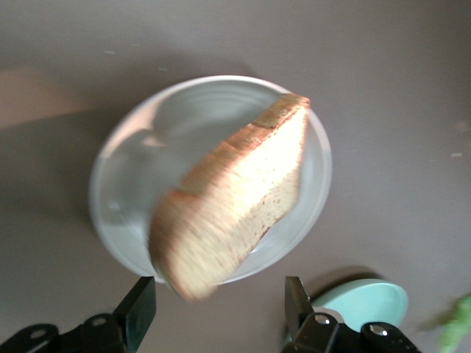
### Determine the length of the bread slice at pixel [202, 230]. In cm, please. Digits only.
12.5

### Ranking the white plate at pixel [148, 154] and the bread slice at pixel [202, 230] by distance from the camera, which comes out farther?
white plate

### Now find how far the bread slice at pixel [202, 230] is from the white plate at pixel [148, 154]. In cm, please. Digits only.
9.4

